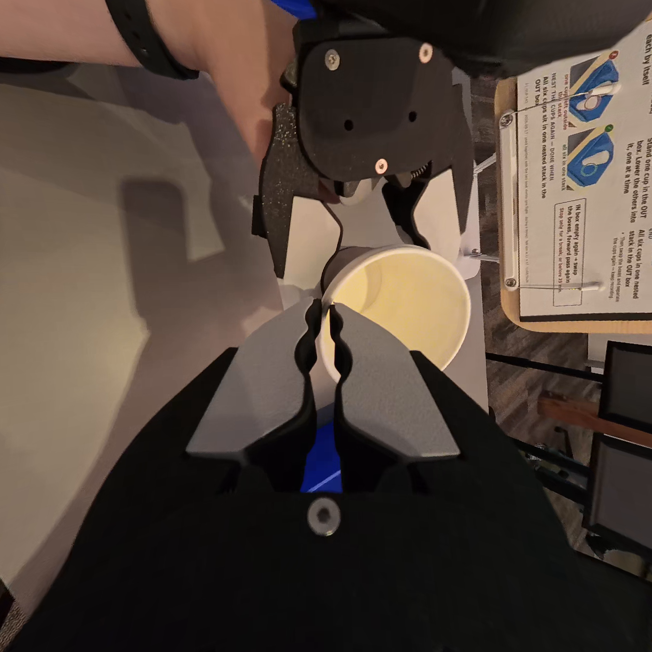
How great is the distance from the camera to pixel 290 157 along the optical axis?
11.8cm

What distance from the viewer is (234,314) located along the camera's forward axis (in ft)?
1.02

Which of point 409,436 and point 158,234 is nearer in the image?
point 409,436

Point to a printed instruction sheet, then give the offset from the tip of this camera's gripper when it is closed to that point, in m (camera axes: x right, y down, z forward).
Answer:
[592, 197], offset (0.300, -0.134, 0.165)

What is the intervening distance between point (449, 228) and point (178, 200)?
253mm

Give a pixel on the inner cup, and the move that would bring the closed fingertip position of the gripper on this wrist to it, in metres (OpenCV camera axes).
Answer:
(402, 307), offset (0.053, -0.003, 0.045)

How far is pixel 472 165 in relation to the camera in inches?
5.69

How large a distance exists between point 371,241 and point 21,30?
0.35m

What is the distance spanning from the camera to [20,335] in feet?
0.73

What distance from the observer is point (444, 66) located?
0.11 m

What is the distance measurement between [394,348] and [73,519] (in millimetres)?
346

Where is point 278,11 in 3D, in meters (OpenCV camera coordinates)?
(-0.023, -0.150, 0.130)

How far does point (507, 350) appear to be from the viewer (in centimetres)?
219.3

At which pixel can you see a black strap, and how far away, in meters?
(148,46), 0.148 meters

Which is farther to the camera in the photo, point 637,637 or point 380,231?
point 637,637

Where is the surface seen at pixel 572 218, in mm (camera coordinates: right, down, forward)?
(290, -127, 322)

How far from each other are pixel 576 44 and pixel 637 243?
38.8 cm

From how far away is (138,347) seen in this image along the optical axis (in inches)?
10.44

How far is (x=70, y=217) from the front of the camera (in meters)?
0.23

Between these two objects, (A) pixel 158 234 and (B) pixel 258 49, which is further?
(A) pixel 158 234
